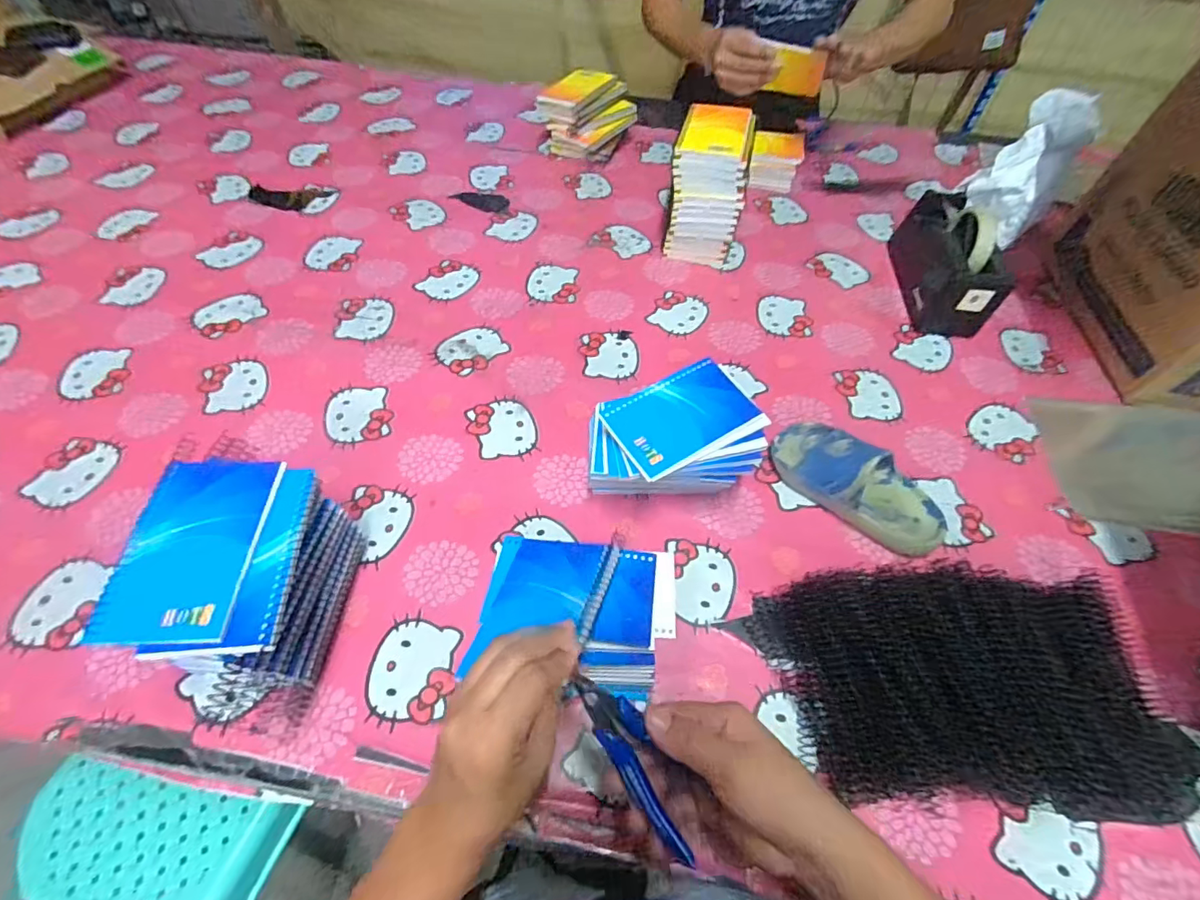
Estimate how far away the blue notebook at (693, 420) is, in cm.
47.9
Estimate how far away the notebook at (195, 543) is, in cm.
35.4
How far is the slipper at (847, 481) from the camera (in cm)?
52.0
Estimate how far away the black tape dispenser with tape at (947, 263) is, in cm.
69.8
